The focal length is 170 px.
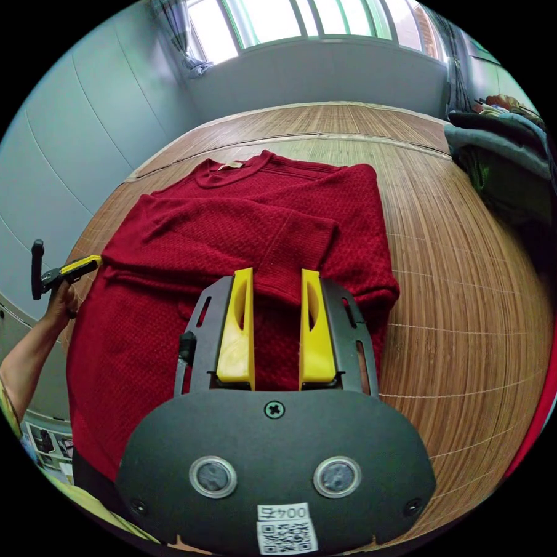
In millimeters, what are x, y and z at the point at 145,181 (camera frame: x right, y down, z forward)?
(-645, -475, 616)

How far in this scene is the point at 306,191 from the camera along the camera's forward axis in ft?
0.859

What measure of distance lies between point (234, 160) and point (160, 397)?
1.728 feet

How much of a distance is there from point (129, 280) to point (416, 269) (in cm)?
46.8

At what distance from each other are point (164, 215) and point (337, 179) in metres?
0.343

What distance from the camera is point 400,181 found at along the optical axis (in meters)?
0.264

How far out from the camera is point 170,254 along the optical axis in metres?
0.239

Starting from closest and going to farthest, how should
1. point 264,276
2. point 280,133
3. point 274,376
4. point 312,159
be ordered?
point 274,376
point 264,276
point 312,159
point 280,133

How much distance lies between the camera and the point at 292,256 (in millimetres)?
209

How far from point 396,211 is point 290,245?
19.1cm

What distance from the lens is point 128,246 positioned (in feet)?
0.996

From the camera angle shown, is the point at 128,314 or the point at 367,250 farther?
the point at 128,314

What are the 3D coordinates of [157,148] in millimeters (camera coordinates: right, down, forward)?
(-1331, -1444, 1307)

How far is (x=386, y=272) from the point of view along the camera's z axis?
159 millimetres

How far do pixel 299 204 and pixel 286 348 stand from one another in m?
0.205

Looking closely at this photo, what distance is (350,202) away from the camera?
0.220 m

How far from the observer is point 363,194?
0.212 metres

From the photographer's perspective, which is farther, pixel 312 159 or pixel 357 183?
pixel 312 159

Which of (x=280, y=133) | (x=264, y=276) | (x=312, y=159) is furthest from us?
(x=280, y=133)

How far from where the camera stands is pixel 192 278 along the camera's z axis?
0.697 feet

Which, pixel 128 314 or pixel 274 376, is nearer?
pixel 274 376

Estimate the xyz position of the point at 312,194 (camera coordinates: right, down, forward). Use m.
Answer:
(0.054, -0.135, 0.257)

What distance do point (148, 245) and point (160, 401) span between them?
267 millimetres
